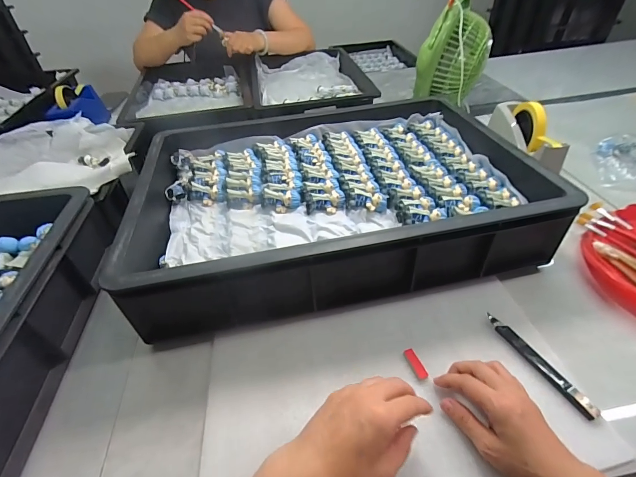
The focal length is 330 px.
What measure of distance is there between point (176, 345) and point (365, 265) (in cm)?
26.9

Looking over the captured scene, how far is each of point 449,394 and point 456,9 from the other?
78.7cm

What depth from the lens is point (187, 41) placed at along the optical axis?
3.044ft

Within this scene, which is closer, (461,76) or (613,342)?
(613,342)

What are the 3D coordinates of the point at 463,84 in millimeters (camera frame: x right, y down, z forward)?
(349, -370, 797)

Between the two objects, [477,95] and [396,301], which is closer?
[396,301]

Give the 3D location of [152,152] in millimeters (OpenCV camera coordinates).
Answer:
(-281, -145, 562)

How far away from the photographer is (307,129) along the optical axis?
26.62 inches

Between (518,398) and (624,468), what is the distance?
126 millimetres

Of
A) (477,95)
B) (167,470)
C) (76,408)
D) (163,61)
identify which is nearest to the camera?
(167,470)

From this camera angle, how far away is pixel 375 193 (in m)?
0.52

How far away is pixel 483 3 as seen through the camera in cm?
154.0

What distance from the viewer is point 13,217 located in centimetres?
53.6

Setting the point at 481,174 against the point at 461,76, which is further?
the point at 461,76

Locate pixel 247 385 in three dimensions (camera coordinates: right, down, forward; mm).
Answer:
(-81, 170, 383)

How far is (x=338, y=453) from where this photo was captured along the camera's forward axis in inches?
9.55

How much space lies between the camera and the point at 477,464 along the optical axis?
31.8cm

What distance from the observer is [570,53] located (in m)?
1.37

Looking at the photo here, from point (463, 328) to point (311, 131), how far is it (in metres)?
0.46

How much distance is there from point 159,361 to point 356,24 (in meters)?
1.71

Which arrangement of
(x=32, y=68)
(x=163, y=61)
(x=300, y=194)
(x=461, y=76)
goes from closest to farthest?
(x=300, y=194) → (x=461, y=76) → (x=163, y=61) → (x=32, y=68)

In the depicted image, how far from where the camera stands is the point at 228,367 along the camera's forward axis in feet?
1.31

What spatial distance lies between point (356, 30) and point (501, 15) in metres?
0.65
